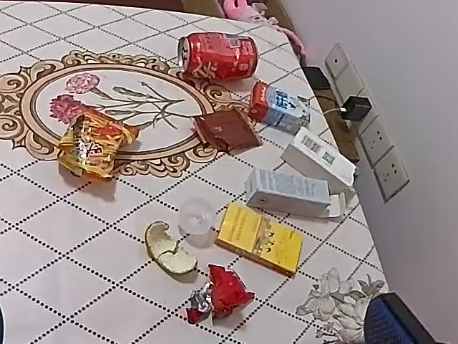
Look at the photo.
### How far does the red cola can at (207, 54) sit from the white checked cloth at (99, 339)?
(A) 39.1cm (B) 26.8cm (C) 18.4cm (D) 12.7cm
A

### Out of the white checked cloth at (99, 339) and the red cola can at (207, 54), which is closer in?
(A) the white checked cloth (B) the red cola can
A

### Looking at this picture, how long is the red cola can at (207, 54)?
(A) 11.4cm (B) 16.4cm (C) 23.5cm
A

